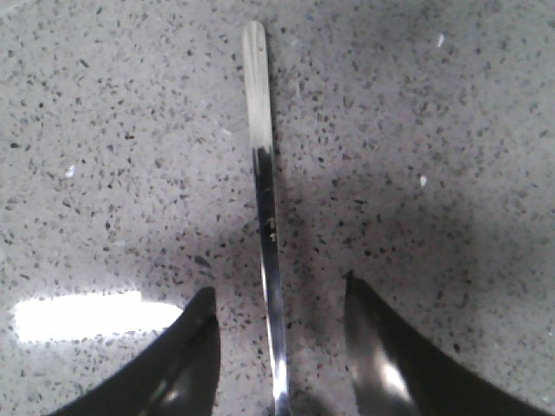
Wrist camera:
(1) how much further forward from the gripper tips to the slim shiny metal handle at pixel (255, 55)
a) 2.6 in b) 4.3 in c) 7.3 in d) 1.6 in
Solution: a
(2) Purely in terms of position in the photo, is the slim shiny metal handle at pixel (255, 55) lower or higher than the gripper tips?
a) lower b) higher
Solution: b
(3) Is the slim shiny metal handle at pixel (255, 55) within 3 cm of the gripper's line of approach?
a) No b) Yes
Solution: a
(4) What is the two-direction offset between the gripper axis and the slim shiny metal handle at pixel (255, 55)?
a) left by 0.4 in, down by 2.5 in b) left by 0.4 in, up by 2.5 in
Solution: b
